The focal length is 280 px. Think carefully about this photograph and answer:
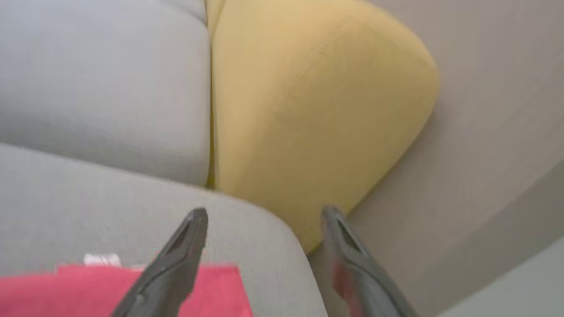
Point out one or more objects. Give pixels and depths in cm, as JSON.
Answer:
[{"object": "yellow backrest", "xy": [304, 96], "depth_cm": 45.7}]

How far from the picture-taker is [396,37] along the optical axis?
45.7cm

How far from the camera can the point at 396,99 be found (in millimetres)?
496

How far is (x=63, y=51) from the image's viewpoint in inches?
19.42

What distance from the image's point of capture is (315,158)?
0.531 m

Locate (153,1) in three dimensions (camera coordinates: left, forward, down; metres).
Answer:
(0.447, 1.002, -0.543)

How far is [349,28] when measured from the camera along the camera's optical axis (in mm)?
428

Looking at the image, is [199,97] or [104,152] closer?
[104,152]

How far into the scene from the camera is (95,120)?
17.25 inches

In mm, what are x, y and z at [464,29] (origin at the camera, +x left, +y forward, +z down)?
(-315, 529, -221)

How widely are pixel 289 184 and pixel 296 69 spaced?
21.7 cm

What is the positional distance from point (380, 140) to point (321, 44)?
21.0 centimetres

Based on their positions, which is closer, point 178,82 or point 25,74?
point 25,74

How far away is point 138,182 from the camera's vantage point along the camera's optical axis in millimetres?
346

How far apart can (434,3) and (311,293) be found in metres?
0.607

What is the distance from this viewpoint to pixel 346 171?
1.865 feet

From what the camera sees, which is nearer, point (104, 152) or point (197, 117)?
point (104, 152)

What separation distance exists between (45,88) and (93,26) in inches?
10.94
